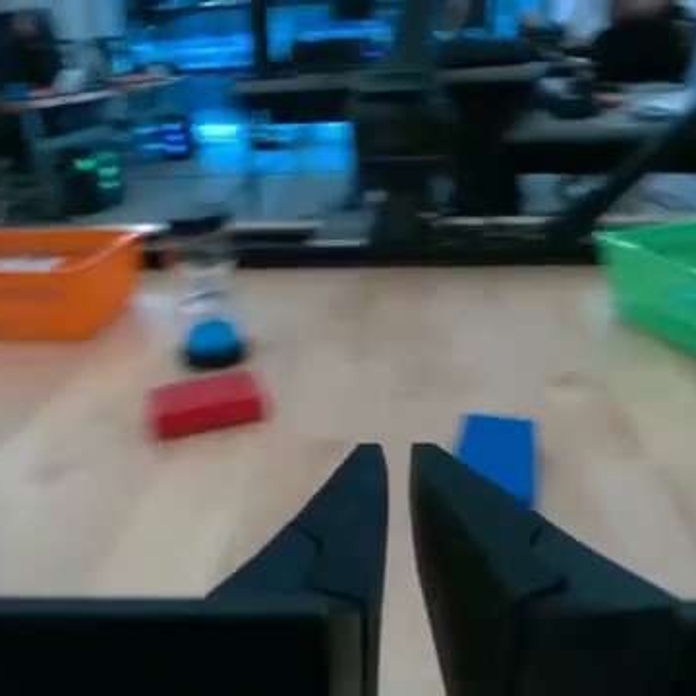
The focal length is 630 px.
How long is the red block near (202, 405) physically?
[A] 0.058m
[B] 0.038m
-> A
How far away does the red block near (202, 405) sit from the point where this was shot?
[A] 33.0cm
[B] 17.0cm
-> A
